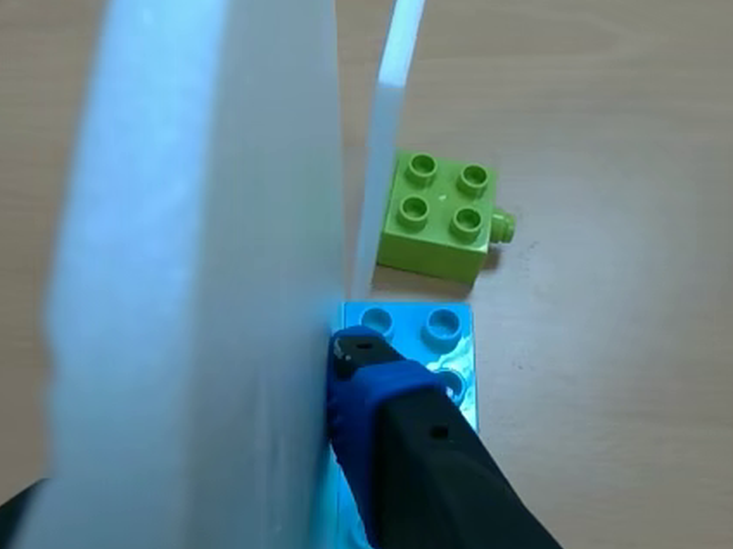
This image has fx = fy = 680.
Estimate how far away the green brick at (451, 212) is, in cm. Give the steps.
True size ≈ 3.6 cm
Edges: (438, 277), (462, 162)
Size in pixels = √((462 - 438)² + (277 - 162)²) = 117 px
Depth = focal length × true size / size in pixels = 680 × 3.6 / 117 = 20.9 cm
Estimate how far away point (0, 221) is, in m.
0.222
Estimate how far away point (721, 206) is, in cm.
24.1
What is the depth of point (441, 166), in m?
0.209
